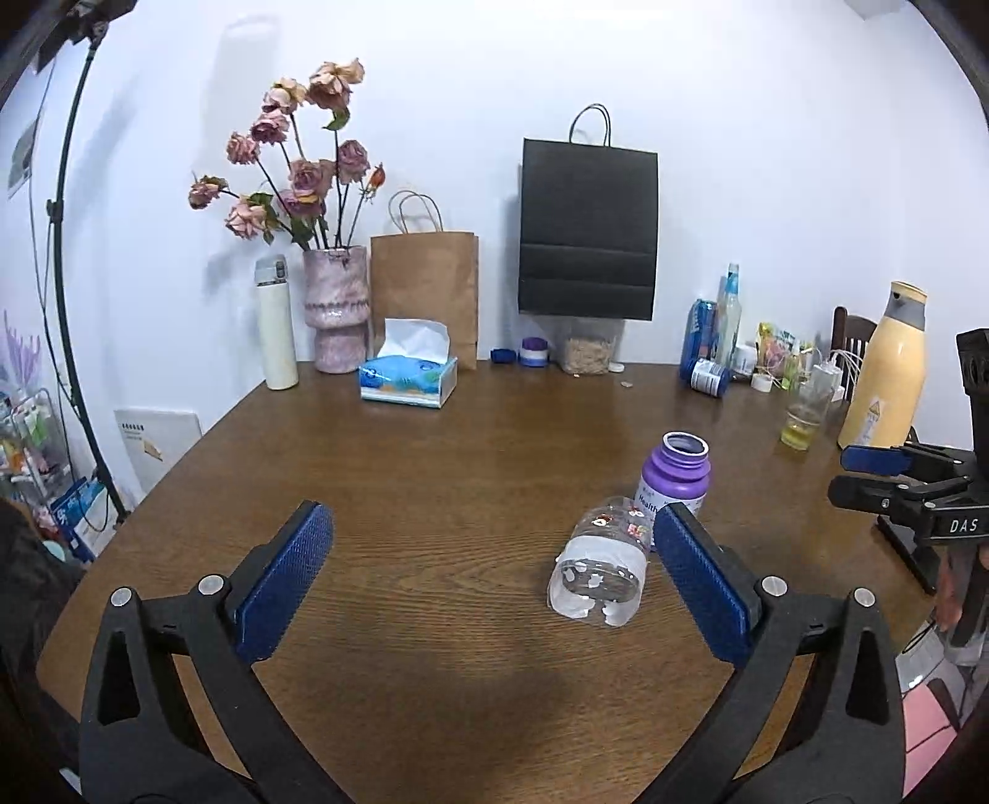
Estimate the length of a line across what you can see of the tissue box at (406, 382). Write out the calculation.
Real size ≈ 7.2 cm
Opposite edges: (406, 403), (408, 356)
Size in pixels = √((408 - 406)² + (403 - 356)²) = 47 px
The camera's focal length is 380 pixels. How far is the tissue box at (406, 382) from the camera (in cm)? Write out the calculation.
Depth = focal length × real size / size in pixels = 380 × 7.2 / 47 = 58.2 cm
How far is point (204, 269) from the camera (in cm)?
66.8
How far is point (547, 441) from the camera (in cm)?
48.8
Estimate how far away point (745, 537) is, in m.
0.300
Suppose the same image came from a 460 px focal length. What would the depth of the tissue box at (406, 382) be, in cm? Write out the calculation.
Depth = focal length × real size / size in pixels = 460 × 7.2 / 47 = 70.5 cm
